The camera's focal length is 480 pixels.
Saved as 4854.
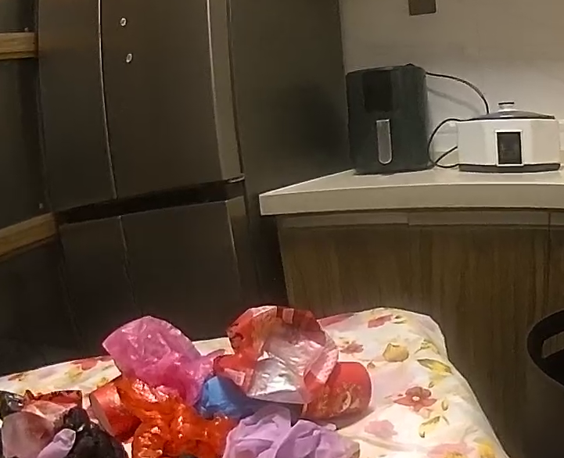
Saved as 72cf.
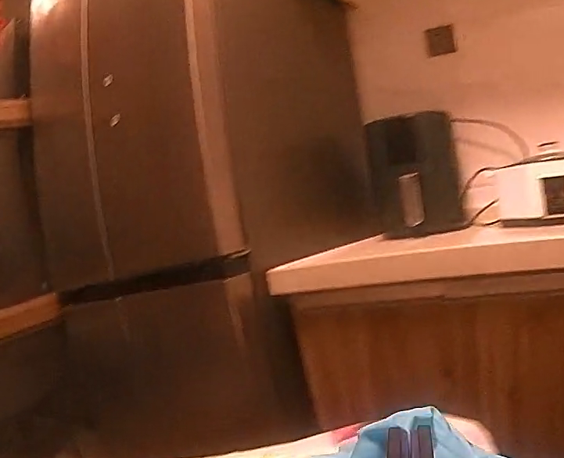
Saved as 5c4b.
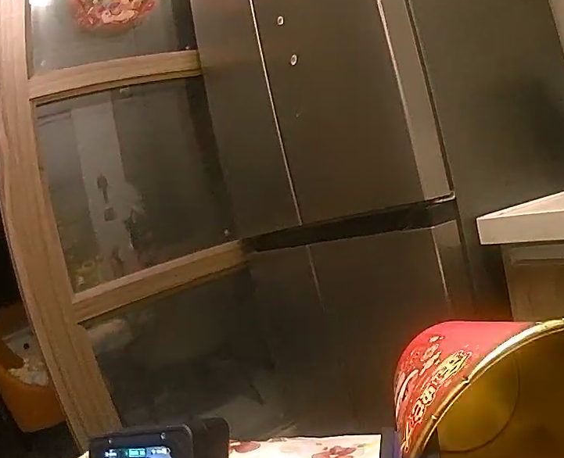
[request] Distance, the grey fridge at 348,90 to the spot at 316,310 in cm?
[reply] Roughly 51 cm.
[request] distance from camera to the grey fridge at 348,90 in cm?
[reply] Looks like 85 cm.
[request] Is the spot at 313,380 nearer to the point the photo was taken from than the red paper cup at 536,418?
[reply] No
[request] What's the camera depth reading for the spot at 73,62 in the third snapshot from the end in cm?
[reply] I'd estimate 122 cm.
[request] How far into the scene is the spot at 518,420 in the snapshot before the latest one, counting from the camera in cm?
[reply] It's roughly 72 cm from the lens.
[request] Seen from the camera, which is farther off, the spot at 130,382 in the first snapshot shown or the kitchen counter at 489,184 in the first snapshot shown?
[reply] That's the kitchen counter at 489,184 in the first snapshot shown.
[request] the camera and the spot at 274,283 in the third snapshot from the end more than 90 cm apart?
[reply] Yes
